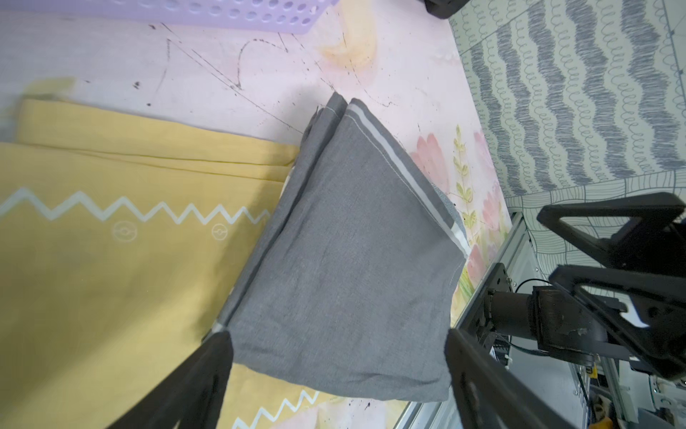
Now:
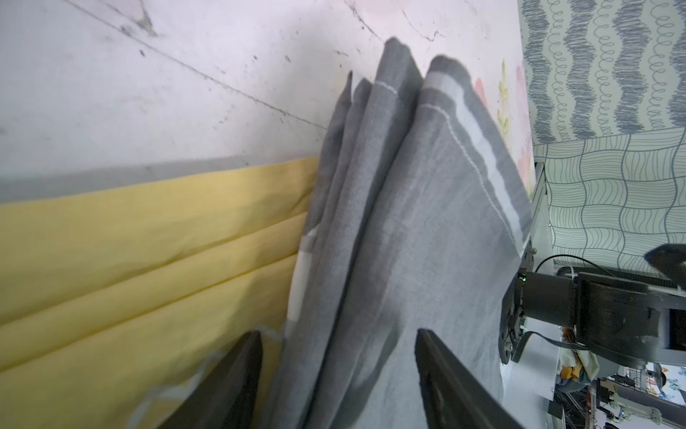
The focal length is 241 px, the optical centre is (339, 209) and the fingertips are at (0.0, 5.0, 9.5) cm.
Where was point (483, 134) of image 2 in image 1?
[379, 132]
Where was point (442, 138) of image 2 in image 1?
[352, 128]
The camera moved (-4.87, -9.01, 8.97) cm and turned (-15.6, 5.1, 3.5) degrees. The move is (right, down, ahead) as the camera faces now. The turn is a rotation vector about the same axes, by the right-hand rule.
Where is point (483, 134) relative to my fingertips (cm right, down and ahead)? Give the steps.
Same point in image 1: (379, 132)
Lens distortion: small
Corrected for the turn = (379, 132) rotated by (15.6, -5.1, -3.5) degrees = (354, 50)
Shift in x = 354 - 483 = -129 px
Pixels from centre = 354 - 339 = 15 px
Depth = (focal length × move right - pixels from centre × move ahead) / shift = (241 × (-4.87) - 15 × 8.97) / (-129) = (-1173.67 - 134.55) / (-129) = -1308.22 / (-129) = 10.1 cm
Right of the camera ≈ 6.1 cm
Down from the camera ≈ -2.9 cm
From the fingertips = (right, down, depth) - fingertips = (6.1, -2.9, 10.1) - (0.0, 5.0, 9.5) = (6.1, -7.9, 0.6) cm
Would closing now pinch that exact spot? no
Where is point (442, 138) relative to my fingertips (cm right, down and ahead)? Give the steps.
Same point in image 1: (352, 128)
Lens distortion: small
Corrected for the turn = (352, 128) rotated by (15.6, -5.1, -3.5) degrees = (323, 45)
Shift in x = 323 - 442 = -119 px
Pixels from centre = 323 - 339 = -16 px
Depth = (focal length × move right - pixels from centre × move ahead) / shift = (241 × (-4.87) - (-16) × 8.97) / (-119) = (-1173.67 - (-143.52)) / (-119) = -1030.15 / (-119) = 8.7 cm
Right of the camera ≈ 3.7 cm
Down from the camera ≈ -2.4 cm
From the fingertips = (right, down, depth) - fingertips = (3.7, -2.4, 8.7) - (0.0, 5.0, 9.5) = (3.7, -7.4, -0.8) cm
Would closing now pinch that exact spot? no
